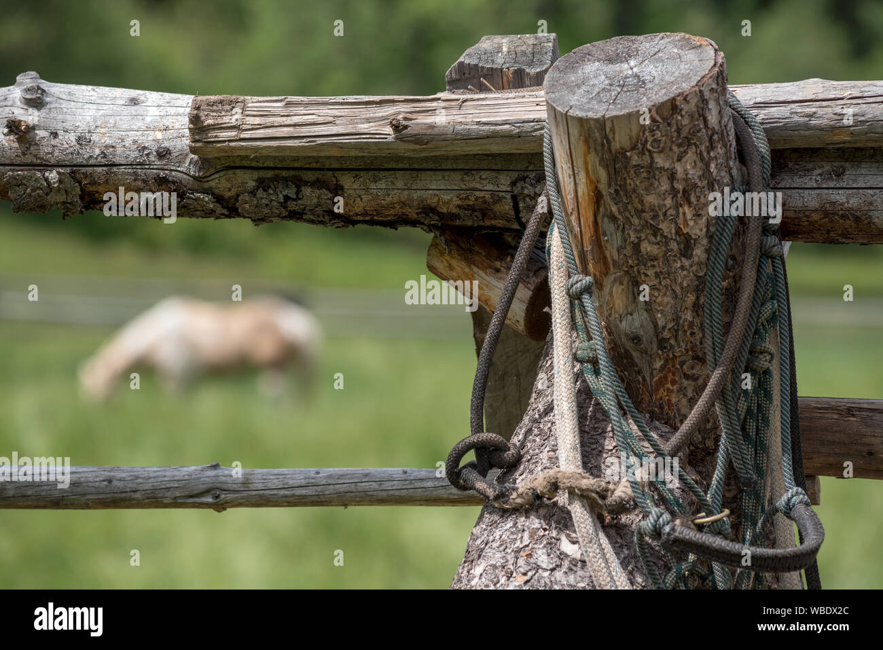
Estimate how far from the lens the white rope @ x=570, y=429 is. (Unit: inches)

About 51.5 in.

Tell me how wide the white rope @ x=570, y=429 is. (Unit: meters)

Somewhere near 0.023 m.

